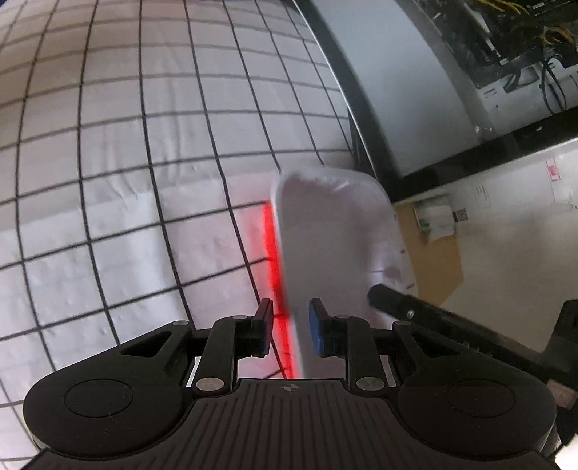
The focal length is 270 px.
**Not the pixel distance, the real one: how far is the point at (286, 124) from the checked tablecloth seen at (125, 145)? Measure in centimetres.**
About 11.8 cm, straight-line.

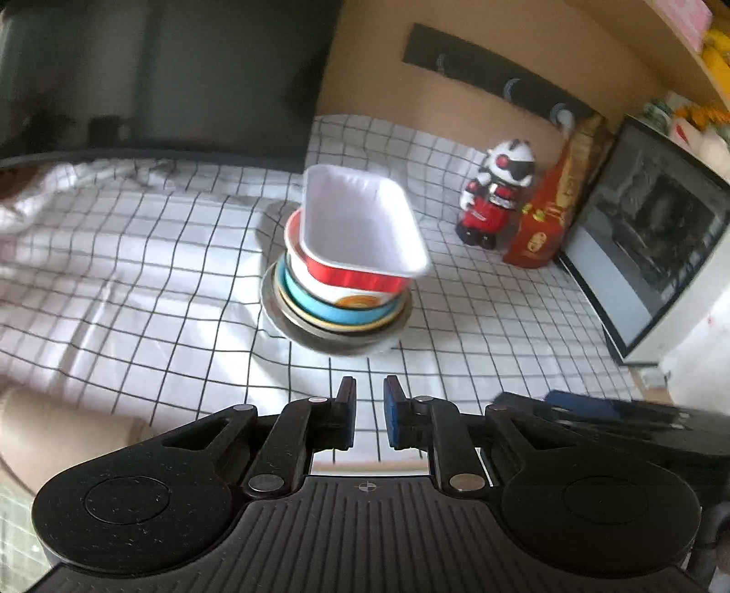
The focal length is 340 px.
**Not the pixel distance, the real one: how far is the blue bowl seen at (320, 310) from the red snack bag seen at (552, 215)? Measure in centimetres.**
About 51.5 cm, straight-line.

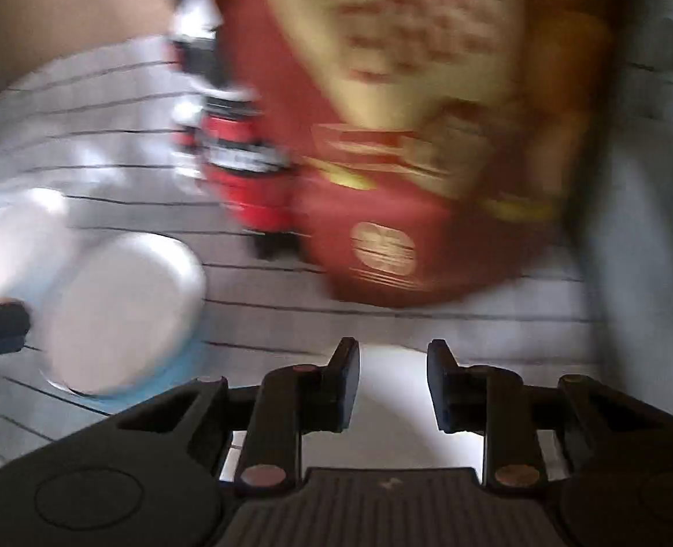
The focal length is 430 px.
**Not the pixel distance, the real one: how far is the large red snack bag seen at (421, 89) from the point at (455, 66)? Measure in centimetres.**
About 2.1 cm, straight-line.

